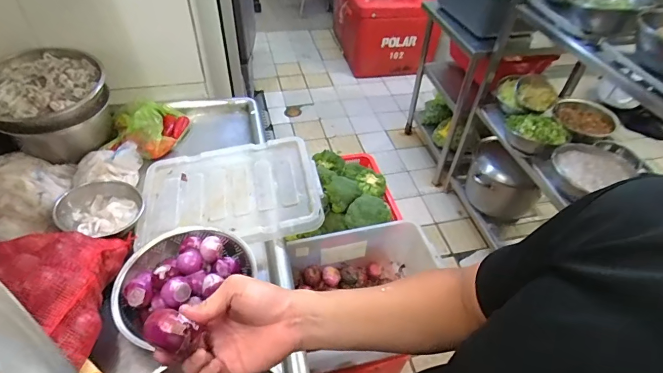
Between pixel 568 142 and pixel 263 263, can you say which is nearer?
pixel 263 263

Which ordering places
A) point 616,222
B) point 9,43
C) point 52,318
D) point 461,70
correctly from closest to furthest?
point 616,222
point 52,318
point 9,43
point 461,70

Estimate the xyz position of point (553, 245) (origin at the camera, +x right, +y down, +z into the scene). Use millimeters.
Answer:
(172, 46, 292)

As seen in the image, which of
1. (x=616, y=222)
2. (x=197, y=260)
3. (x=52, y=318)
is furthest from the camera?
(x=197, y=260)

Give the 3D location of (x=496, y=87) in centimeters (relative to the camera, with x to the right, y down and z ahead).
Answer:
(75.7, -45.1, 172.8)

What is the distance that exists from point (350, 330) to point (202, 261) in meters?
0.44

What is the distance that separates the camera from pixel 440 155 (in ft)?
6.89

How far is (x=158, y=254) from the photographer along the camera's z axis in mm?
767

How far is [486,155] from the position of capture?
5.500ft

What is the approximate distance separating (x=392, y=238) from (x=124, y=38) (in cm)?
92.7

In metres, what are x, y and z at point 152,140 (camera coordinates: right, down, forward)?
(-0.477, -0.123, 1.006)

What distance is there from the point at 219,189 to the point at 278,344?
1.973 feet

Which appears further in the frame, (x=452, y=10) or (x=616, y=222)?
(x=452, y=10)

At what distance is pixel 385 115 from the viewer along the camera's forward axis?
2566 millimetres

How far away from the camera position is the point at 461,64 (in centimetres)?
206.5

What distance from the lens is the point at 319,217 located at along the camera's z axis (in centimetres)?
83.3

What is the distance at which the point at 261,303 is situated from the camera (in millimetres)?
381

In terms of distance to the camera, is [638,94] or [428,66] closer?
[638,94]

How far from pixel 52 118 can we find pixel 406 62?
7.625ft

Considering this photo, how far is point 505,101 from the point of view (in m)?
1.59

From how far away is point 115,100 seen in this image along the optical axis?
1.08 meters

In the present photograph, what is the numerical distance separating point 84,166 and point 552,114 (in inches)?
63.83

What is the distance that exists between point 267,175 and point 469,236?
1.27m
